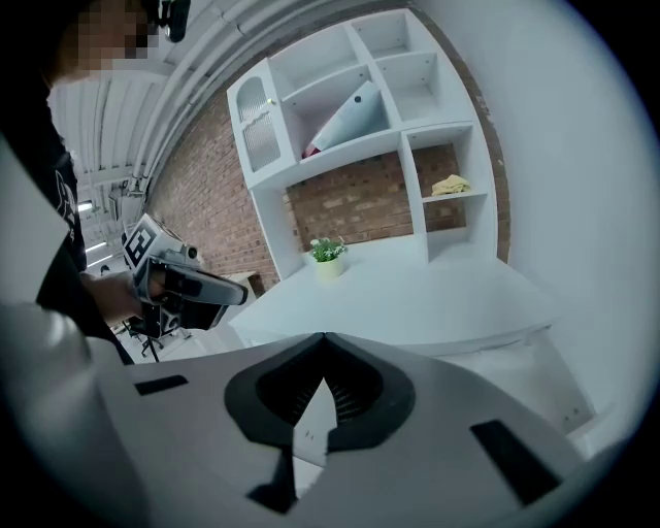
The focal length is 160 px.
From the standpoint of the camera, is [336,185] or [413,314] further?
[336,185]

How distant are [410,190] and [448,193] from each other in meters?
0.153

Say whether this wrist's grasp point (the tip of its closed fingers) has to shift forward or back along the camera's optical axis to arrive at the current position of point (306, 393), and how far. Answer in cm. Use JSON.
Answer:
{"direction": "back", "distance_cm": 2.1}

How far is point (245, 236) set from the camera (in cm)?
122.4

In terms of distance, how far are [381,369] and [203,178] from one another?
6.132ft

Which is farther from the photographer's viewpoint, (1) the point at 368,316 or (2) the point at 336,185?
(2) the point at 336,185

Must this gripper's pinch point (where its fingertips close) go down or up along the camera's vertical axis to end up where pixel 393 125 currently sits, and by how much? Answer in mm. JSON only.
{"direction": "up", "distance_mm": 529}

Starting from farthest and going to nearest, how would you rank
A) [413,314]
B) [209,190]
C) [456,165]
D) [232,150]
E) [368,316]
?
[209,190] → [232,150] → [456,165] → [368,316] → [413,314]

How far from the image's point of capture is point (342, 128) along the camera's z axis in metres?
0.475

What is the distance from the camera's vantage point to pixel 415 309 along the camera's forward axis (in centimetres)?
35.8

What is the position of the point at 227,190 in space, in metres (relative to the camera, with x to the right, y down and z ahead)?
(-0.846, -0.577, 1.131)

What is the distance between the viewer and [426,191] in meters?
0.691

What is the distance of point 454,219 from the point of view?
682 millimetres

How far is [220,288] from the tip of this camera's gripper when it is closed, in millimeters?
133

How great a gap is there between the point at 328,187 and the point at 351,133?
359 mm

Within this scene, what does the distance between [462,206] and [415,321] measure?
0.721 metres

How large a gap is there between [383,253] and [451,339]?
57.4 centimetres

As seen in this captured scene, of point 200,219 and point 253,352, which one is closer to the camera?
point 253,352

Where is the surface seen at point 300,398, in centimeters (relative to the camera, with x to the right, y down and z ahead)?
(-1.7, 8.9, 7.8)

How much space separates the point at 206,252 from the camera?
1.537m

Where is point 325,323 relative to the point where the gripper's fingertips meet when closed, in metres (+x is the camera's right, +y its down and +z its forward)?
(0.002, 0.129, 0.308)

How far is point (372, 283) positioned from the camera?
555 millimetres

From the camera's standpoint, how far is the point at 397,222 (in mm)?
802

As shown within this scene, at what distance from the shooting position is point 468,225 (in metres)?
0.572

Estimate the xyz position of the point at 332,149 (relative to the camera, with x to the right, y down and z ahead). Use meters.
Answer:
(0.021, -0.407, 0.512)

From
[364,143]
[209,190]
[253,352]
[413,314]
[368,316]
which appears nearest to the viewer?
[253,352]

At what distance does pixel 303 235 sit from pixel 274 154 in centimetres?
54.2
